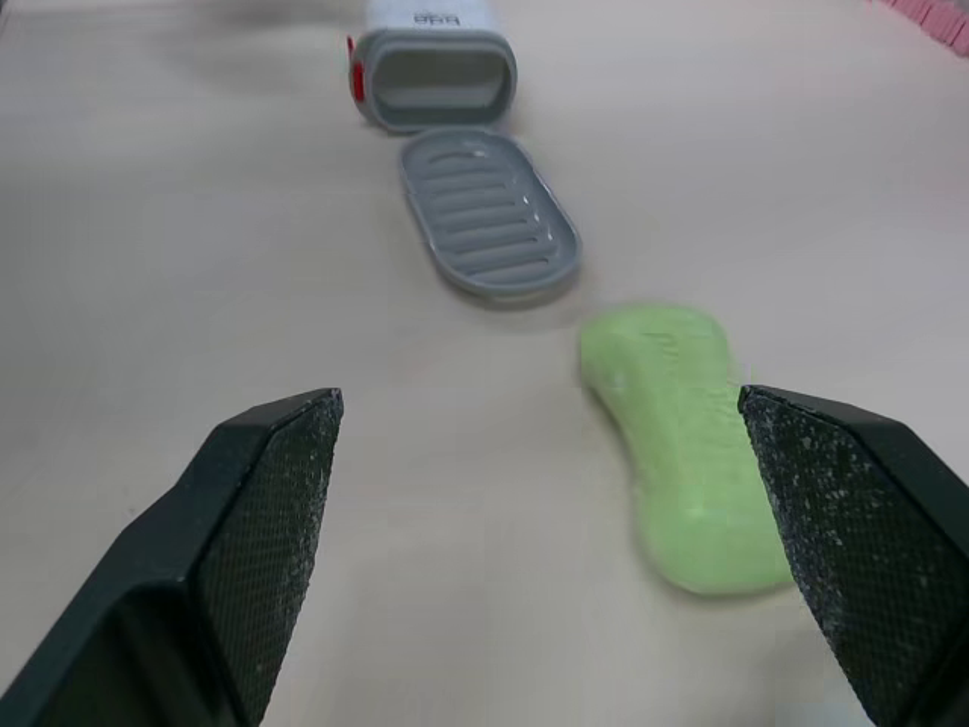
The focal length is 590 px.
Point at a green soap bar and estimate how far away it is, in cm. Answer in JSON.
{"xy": [682, 446], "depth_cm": 14.9}
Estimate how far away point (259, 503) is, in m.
0.068
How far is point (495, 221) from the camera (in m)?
0.224
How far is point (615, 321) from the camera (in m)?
0.172
